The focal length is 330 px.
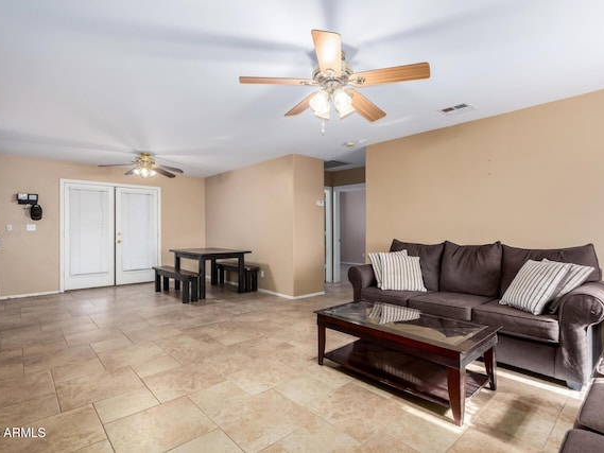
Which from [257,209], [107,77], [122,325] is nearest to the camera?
[107,77]

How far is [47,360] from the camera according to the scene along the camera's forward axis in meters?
2.91

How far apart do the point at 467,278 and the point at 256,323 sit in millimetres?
2438

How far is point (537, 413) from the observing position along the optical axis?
2.00 m

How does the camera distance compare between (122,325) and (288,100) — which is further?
(122,325)

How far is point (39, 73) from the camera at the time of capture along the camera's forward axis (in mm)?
2611

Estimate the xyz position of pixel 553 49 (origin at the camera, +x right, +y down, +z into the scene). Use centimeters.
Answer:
(174, -122, 220)

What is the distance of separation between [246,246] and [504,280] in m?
4.47

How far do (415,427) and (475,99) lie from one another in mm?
2813

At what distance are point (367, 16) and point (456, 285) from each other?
2665mm

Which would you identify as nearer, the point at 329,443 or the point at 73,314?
the point at 329,443

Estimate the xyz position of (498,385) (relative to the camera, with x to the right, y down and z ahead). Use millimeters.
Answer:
(1451, 1176, 2363)

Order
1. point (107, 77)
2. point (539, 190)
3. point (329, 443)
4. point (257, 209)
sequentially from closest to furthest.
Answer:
point (329, 443)
point (107, 77)
point (539, 190)
point (257, 209)

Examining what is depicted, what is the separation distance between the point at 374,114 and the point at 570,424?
8.01ft

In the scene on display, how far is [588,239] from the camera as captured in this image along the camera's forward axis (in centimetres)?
289

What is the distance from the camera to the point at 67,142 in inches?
181

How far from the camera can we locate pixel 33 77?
2.68 m

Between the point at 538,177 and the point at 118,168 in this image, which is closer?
the point at 538,177

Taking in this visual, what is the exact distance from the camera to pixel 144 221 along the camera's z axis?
22.7 feet

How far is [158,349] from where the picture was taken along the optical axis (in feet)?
10.3

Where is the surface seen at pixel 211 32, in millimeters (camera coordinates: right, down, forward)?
(-564, -1218, 2057)

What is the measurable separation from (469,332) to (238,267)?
4328 millimetres

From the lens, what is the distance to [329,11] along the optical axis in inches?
73.1
